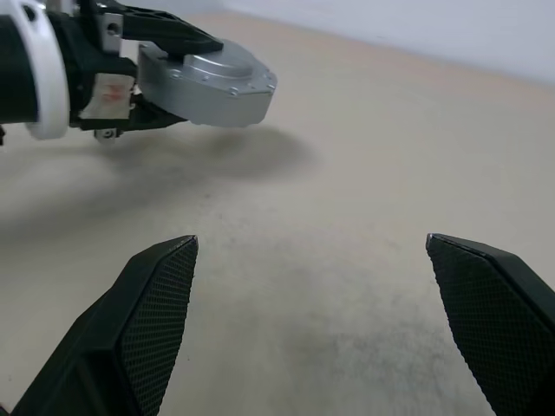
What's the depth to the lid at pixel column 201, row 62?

0.192 metres.

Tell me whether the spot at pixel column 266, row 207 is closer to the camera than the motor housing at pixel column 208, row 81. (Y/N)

N.

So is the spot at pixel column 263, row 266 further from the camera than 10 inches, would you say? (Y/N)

N.

